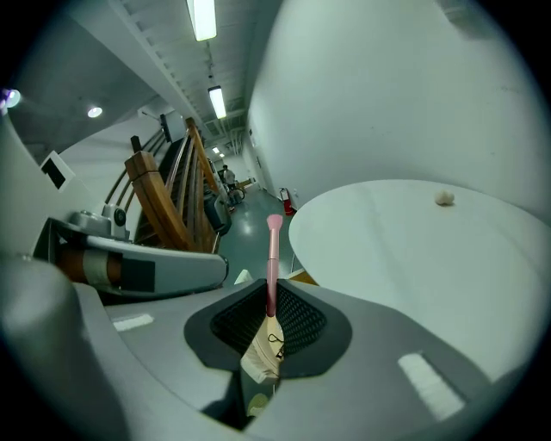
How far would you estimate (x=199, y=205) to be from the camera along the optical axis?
68.47 inches

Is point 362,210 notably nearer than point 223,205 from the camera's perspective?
Yes

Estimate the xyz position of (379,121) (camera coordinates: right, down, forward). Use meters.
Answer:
(0.462, -0.421, 0.388)

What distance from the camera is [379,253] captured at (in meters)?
0.160

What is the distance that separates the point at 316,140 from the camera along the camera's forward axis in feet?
2.899

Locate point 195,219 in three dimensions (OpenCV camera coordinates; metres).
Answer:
(-0.938, 0.009, 1.468)

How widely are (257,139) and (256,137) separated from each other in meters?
0.054

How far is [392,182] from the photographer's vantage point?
0.366 meters

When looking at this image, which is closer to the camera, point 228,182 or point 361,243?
point 361,243

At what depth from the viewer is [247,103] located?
86.02 inches

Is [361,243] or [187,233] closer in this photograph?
[361,243]

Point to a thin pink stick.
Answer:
(273,251)

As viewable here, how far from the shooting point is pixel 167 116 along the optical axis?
2.813 metres

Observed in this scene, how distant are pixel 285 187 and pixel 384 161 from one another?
169.6cm

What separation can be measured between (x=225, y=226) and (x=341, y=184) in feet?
6.375

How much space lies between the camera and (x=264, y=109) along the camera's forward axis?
1.539m

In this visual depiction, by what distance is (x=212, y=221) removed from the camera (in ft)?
6.745

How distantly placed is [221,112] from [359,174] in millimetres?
2819
